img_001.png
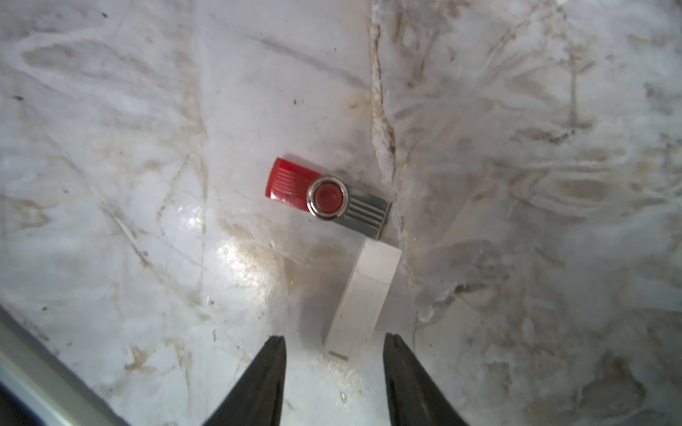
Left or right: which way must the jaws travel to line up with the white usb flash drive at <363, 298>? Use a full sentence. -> The side of the gripper that the white usb flash drive at <363, 298> is on is the right.
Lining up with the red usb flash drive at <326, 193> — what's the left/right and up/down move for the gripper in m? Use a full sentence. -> To point right at the red usb flash drive at <326, 193>, I need to shift 0.005m to the left and 0.049m up.
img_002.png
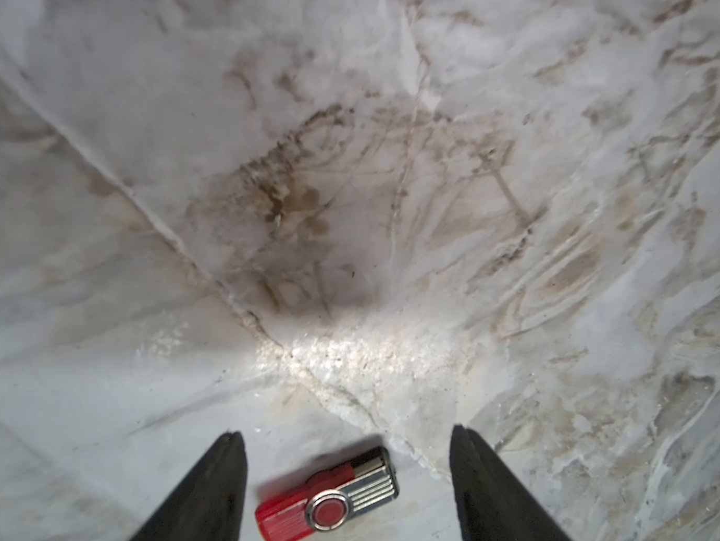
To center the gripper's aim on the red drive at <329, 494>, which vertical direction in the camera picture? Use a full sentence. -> To point right at the red drive at <329, 494>, the image-frame shift for the gripper is down.
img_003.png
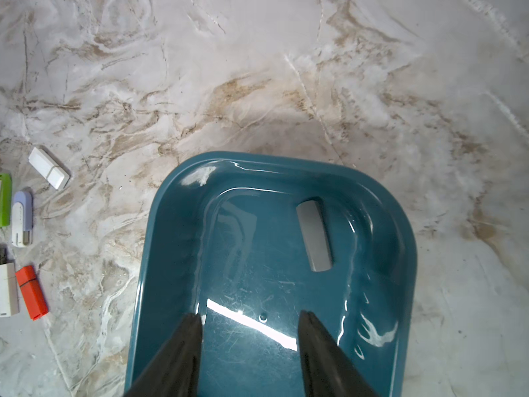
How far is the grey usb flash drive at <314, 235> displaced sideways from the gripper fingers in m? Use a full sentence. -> The left/right gap between the gripper fingers and the grey usb flash drive at <314, 235> measures 0.050m to the right.
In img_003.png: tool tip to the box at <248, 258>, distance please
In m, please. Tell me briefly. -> Distance from the fingertips to the box at <248, 258>: 0.103m.
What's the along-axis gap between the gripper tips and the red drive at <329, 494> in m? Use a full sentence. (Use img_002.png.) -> The fingertips would draw even with the red drive at <329, 494> after a forward move of 0.016m.
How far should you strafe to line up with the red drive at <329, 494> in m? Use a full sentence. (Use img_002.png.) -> Compared with the fingertips, the red drive at <329, 494> sits off to the side by 0.008m to the left.
